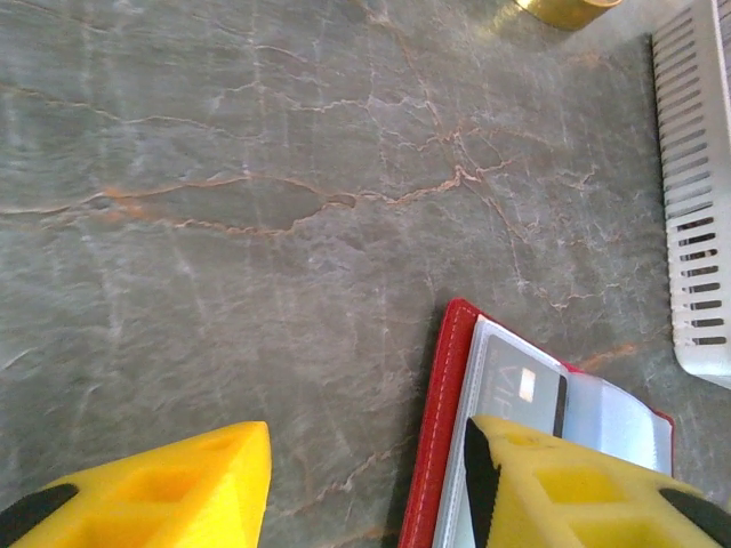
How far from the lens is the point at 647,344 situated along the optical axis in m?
0.235

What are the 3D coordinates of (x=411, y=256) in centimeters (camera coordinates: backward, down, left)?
(-15.9, -0.7, -1.8)

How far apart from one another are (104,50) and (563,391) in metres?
0.187

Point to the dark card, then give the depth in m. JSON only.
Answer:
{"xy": [520, 387], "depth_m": 0.159}

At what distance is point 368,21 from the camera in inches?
6.68

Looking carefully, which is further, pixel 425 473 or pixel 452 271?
pixel 452 271

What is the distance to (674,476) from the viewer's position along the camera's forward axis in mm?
225

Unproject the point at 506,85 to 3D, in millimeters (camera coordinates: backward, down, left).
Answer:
(-211, -90, -69)

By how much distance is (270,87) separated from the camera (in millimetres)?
141

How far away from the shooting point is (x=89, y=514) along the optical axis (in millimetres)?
60

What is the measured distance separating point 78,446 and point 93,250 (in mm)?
44

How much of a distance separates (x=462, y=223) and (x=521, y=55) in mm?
109

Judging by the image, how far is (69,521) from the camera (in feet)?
0.192

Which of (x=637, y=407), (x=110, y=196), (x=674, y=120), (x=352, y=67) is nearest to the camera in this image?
(x=110, y=196)

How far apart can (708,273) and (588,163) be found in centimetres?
8.9

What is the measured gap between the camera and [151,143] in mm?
117

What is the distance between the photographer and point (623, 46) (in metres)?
0.292

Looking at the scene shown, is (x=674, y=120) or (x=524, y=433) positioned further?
(x=674, y=120)
